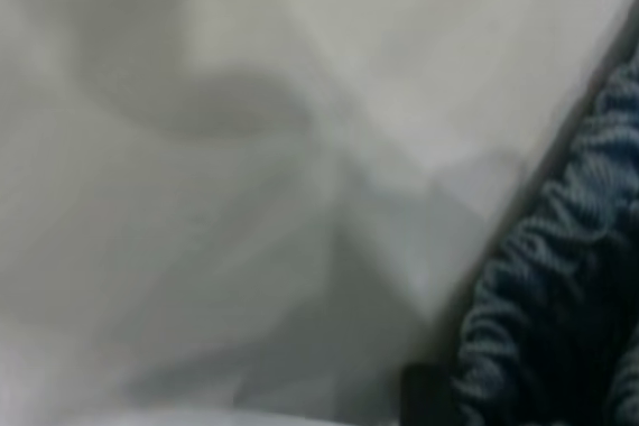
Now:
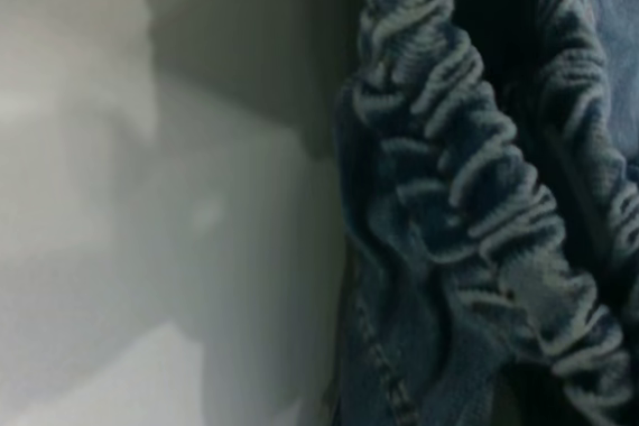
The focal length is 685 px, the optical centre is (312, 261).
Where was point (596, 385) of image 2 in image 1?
on the gripper
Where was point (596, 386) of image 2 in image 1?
on the gripper
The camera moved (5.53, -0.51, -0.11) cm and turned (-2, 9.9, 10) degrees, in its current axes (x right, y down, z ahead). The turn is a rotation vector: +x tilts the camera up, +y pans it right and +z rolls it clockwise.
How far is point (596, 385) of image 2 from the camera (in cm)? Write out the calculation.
In image 1: it moves with the camera, so can't triangulate
Depth ≈ 11.2 cm
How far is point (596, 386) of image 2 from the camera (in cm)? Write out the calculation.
In image 1: it moves with the camera, so can't triangulate
Depth ≈ 11.1 cm
